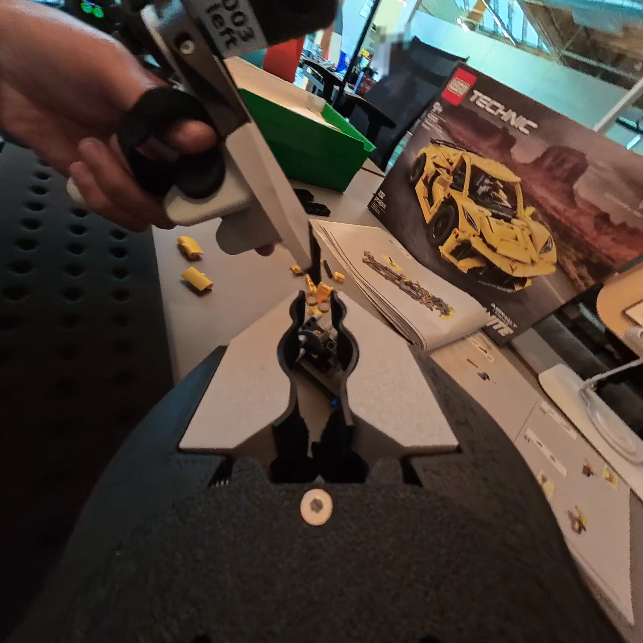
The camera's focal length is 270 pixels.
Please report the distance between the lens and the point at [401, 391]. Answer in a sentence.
The estimated depth of the point at [401, 391] from the camera is 3.1 in.
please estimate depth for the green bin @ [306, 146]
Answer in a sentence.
The distance between the lens and the green bin @ [306, 146] is 18.1 in.
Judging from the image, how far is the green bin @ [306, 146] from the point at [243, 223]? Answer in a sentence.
Measured point to point, the green bin @ [306, 146] and the point at [243, 223] are 14.6 in apart.
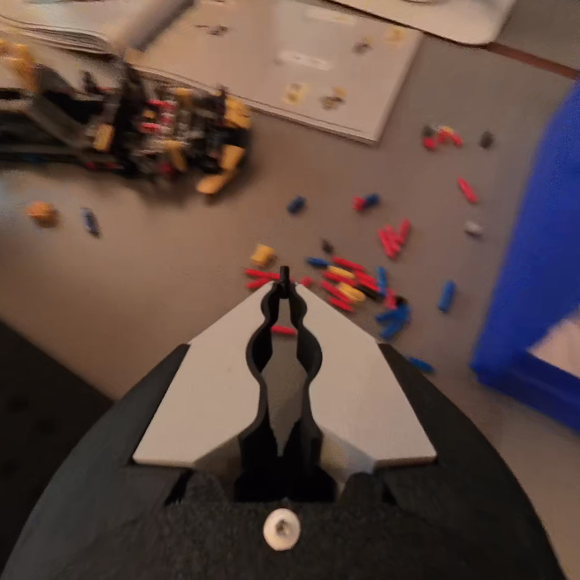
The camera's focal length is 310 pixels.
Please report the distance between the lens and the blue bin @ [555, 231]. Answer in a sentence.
The estimated depth of the blue bin @ [555, 231] from the camera is 6.7 in.
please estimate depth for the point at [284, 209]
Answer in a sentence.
The distance between the lens and the point at [284, 209] is 10.0 in.
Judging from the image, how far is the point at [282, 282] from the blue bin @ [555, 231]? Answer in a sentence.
Measured point to point, the point at [282, 282] and the blue bin @ [555, 231] are 5.9 in apart.
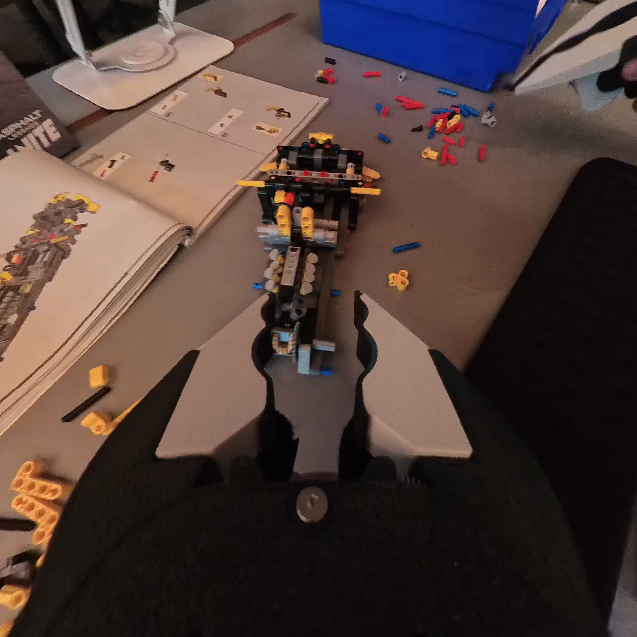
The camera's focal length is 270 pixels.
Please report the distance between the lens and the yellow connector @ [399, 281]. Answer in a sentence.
The estimated depth of the yellow connector @ [399, 281] from the camera is 8.6 in.
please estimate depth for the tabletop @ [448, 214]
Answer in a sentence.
The distance between the lens and the tabletop @ [448, 214] is 10.2 in.
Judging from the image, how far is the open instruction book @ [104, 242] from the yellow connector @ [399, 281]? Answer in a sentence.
Measured point to point, the open instruction book @ [104, 242] and the yellow connector @ [399, 281] are 9.9 in apart.
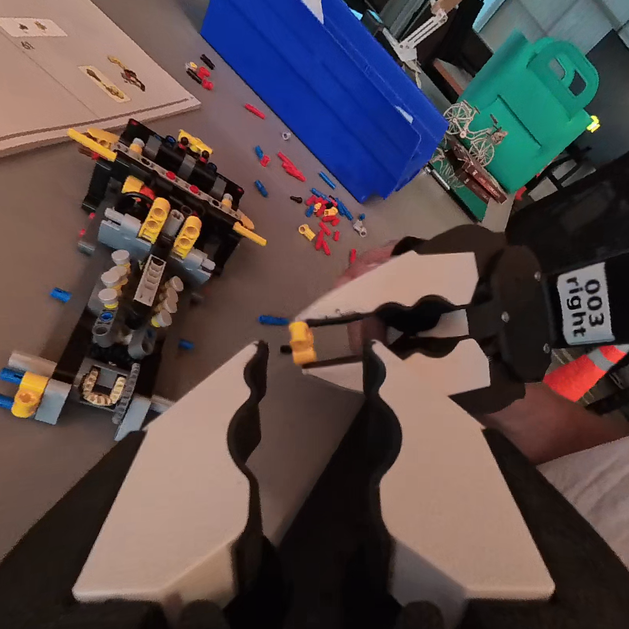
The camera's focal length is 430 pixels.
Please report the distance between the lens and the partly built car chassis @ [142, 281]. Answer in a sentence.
The estimated depth of the partly built car chassis @ [142, 281] from the camera is 7.9 in.
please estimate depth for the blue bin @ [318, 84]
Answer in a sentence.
The distance between the lens and the blue bin @ [318, 84] is 20.2 in.
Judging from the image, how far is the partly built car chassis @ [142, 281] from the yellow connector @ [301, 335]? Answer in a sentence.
Measured point to point, the partly built car chassis @ [142, 281] and the yellow connector @ [301, 335] are 3.5 in apart.
